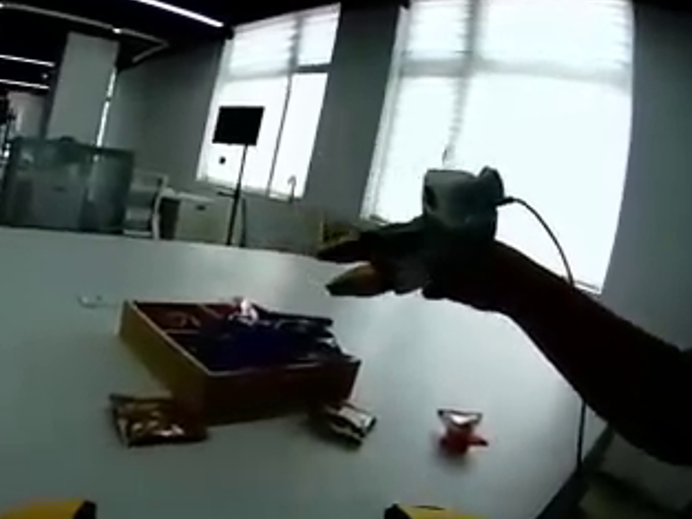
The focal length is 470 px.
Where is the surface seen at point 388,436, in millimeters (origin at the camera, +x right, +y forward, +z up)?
(48, 443, -175)

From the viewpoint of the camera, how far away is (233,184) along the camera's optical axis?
4181 millimetres

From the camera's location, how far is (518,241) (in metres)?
2.577

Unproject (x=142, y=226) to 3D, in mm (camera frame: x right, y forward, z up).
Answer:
(-1508, 3233, 265)

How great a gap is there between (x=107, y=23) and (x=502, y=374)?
217.26 inches

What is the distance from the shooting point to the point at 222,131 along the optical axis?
152.11 inches

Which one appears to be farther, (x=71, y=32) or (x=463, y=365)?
(x=71, y=32)

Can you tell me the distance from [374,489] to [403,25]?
3426 mm

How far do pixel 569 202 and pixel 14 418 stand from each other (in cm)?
262.8

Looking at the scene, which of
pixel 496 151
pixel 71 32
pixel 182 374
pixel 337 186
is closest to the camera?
pixel 182 374

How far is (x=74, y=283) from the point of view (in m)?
0.645

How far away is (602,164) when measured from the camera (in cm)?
224.5

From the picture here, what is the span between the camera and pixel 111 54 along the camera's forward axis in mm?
4834

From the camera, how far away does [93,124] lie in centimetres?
487.7

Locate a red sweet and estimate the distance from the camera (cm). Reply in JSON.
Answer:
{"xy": [463, 427], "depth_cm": 45.9}

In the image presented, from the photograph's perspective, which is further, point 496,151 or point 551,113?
point 496,151

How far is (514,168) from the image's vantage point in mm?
2612

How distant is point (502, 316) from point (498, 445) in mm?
985
